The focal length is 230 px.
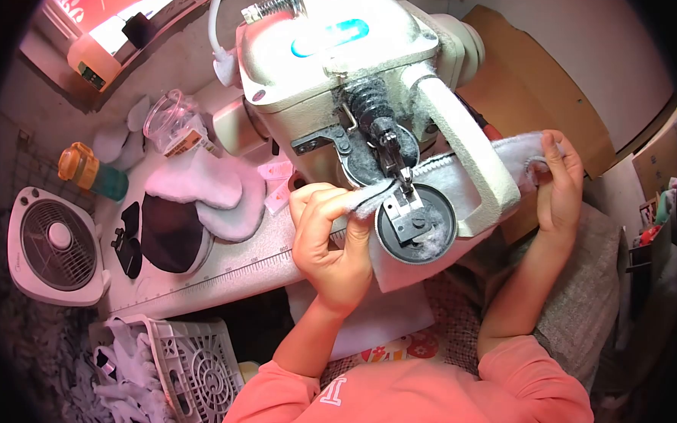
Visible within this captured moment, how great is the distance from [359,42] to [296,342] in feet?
1.002

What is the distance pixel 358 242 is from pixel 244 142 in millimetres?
145

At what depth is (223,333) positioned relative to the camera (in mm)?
515

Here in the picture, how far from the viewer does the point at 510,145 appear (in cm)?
15.5

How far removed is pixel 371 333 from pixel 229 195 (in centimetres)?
33.9

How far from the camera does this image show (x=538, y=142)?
155 mm

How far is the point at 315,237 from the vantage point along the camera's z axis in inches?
6.79

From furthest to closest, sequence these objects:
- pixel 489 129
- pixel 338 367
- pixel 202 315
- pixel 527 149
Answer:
pixel 202 315, pixel 338 367, pixel 489 129, pixel 527 149

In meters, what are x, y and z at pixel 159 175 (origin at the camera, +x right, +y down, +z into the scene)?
(-0.295, -0.059, 0.297)

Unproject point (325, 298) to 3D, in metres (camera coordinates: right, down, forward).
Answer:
(-0.011, 0.077, 0.198)

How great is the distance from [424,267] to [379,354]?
0.246 metres

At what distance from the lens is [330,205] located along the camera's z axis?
170 mm

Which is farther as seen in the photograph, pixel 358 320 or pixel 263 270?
pixel 358 320

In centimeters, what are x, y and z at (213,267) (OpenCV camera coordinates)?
(-20.0, 9.0, 33.0)

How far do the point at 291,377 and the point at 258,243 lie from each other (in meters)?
0.201

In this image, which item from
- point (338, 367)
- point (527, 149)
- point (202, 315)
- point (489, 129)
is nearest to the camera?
point (527, 149)

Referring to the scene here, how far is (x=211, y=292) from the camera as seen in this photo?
1.061 ft

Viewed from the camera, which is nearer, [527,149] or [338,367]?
[527,149]

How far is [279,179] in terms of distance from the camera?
1.146ft

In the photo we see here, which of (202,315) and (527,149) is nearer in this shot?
(527,149)

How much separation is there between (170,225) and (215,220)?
8.3 cm

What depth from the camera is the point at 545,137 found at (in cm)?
14.8

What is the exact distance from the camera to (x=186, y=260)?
294mm
